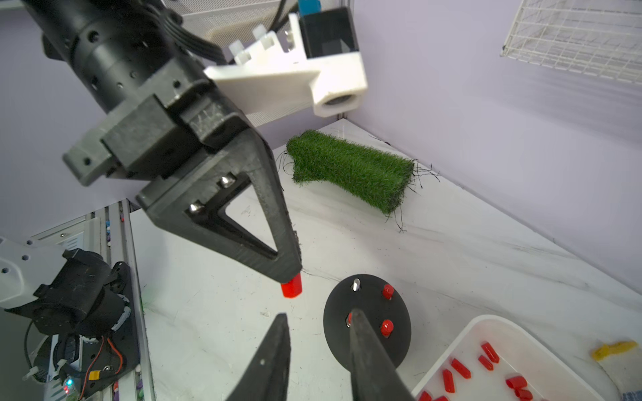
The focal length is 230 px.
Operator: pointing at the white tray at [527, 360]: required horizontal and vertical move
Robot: Right by 28.5 centimeters, down by 23.6 centimeters.
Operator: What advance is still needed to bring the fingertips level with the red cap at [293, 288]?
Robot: Approximately 3.5 centimeters.
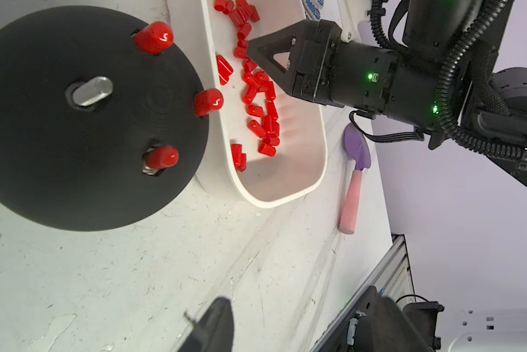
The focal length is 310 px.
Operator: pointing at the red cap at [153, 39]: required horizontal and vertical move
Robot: Left by 7.6 centimeters, up by 5.9 centimeters.
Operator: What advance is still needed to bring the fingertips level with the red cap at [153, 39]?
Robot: Approximately 9.4 centimeters.
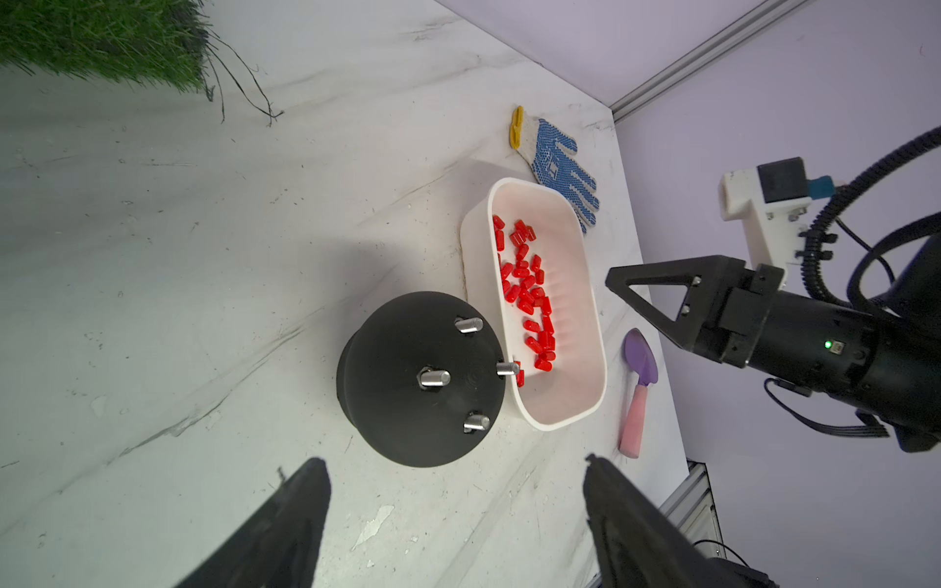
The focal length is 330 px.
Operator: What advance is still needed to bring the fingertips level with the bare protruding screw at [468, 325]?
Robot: Approximately 11.7 centimeters.
